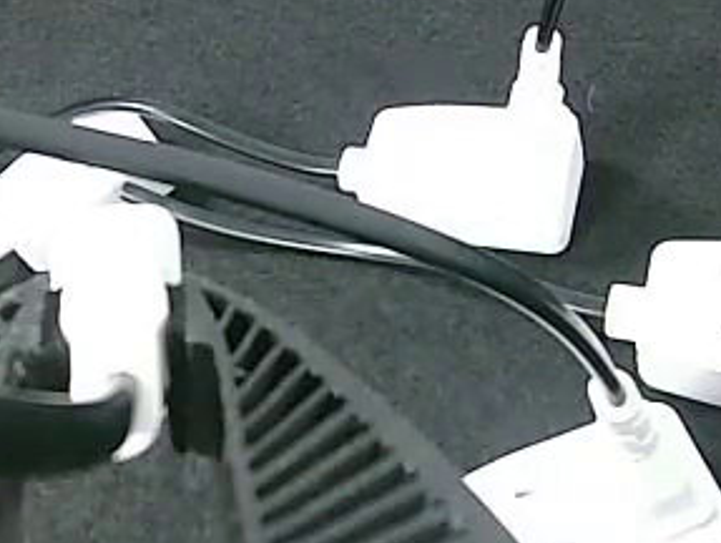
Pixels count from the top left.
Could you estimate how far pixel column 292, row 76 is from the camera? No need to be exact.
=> 32 centimetres from the camera.
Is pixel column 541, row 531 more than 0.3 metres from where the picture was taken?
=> no
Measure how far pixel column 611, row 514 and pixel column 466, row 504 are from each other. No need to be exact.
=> It comes to 12 centimetres.
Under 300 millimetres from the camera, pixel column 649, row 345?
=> yes
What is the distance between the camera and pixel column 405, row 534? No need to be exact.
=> 10 centimetres.
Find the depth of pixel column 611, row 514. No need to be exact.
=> Pixel column 611, row 514 sits about 21 centimetres away.
